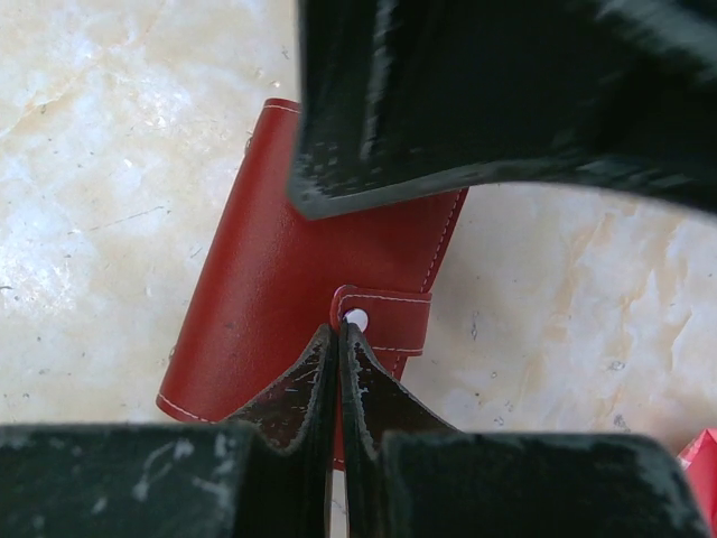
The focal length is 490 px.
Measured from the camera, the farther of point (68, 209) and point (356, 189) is point (68, 209).
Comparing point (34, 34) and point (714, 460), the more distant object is point (714, 460).
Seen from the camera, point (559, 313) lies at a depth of 199 mm.
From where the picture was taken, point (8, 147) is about 155 mm away.
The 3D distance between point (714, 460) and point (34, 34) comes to 289 mm.
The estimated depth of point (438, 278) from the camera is 188 mm.
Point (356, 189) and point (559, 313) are 130 mm apart.
